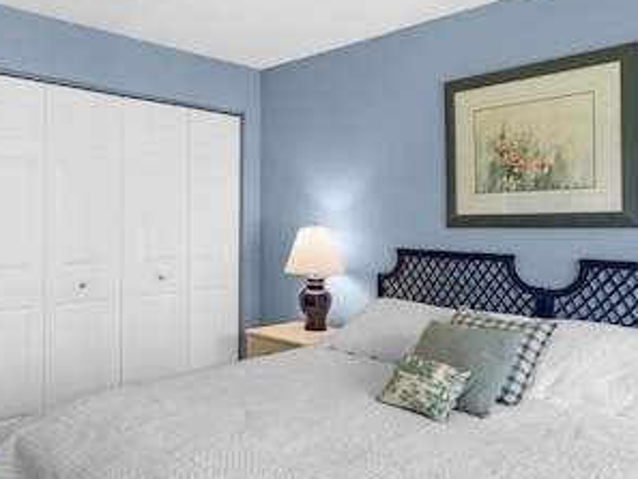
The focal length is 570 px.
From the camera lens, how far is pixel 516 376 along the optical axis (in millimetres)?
2167

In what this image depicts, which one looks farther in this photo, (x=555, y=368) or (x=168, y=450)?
(x=555, y=368)

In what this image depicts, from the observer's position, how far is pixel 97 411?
187 centimetres

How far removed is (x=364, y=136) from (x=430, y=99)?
50 cm

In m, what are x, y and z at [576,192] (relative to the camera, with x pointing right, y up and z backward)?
(1.19, 0.22, -2.64)

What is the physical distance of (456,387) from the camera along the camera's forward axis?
2000 mm

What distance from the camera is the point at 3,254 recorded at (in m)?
3.00

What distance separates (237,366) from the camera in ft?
8.21

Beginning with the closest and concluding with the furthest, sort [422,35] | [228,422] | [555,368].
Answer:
[228,422] < [555,368] < [422,35]

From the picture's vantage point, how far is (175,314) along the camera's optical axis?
149 inches

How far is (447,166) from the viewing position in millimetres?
3121

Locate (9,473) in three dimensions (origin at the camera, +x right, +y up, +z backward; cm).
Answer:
(-95, -72, -177)

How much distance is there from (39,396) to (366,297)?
6.35ft

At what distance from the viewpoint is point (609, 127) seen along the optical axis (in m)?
2.54

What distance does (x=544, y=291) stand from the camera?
8.97 ft

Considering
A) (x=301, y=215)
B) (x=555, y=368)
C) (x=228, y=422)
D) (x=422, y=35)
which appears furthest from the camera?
(x=301, y=215)

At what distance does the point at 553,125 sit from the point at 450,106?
58 cm

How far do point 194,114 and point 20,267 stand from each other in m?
1.47

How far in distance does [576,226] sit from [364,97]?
1513 mm

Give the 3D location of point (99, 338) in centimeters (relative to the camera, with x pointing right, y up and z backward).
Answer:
(-130, -58, -339)

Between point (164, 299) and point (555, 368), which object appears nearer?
point (555, 368)

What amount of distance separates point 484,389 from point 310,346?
1.08m
